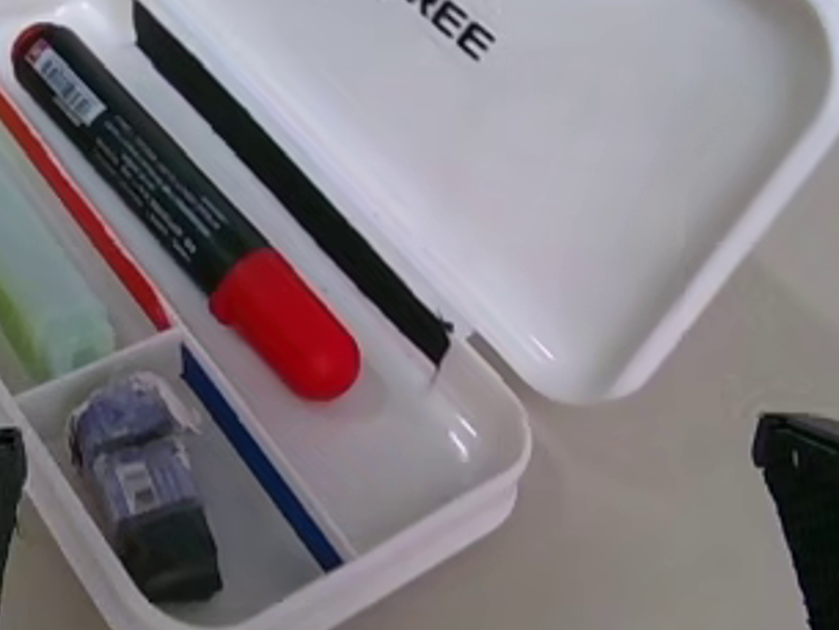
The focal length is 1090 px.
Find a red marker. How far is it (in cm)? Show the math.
Pixel: (254, 290)
Edge pixels: (158, 237), (214, 184)
Size in pixels = √((214 - 158)² + (237 - 184)²) = 77 px
Real size ≈ 1.7 cm
Distance = focal length · real size / size in pixels = 1090 · 1.7 / 77 = 24.1 cm
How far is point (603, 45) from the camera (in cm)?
19.3
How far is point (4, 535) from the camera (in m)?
0.098
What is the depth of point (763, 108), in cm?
17.4
